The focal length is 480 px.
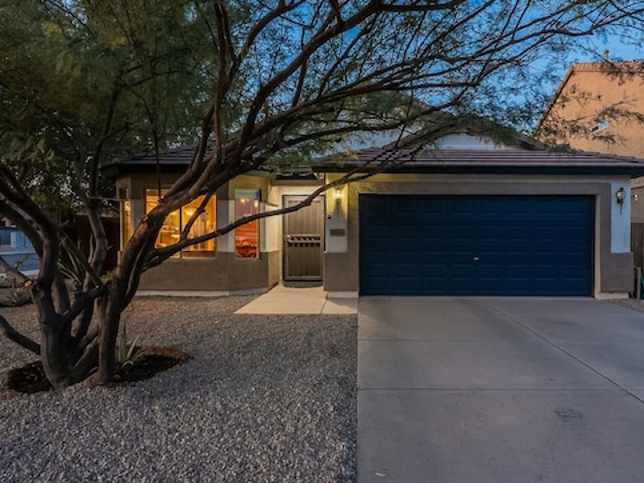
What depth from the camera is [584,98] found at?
573cm

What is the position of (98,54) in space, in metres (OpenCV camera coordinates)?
(-1.84, -1.55, 4.19)

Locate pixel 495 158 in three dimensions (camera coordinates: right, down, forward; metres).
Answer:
(4.13, -1.98, 11.21)

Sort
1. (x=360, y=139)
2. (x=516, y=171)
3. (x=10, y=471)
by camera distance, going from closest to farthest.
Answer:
(x=10, y=471)
(x=360, y=139)
(x=516, y=171)

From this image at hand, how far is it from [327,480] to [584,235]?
9.85 meters

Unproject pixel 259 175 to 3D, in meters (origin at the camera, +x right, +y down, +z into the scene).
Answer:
(-1.50, -1.60, 11.95)

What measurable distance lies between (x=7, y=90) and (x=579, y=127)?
21.5 feet

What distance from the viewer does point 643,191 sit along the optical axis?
52.2 ft

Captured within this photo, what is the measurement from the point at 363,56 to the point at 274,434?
415 centimetres

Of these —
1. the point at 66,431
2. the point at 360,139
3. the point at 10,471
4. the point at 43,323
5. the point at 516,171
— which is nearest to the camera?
the point at 10,471

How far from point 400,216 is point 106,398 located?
773 centimetres

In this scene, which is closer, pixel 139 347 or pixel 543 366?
pixel 543 366

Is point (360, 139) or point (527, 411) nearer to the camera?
point (527, 411)

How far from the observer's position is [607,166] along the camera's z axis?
402 inches

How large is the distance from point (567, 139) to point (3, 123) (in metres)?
6.54

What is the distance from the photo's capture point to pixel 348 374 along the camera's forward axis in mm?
5498

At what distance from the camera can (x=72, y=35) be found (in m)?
4.77

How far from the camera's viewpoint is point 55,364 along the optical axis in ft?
17.0

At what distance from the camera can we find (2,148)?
5.15 metres

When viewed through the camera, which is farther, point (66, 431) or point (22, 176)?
point (22, 176)

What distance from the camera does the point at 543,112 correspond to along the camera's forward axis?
5646mm

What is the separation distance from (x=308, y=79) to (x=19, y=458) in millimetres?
4745

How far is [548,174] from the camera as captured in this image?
10.6m
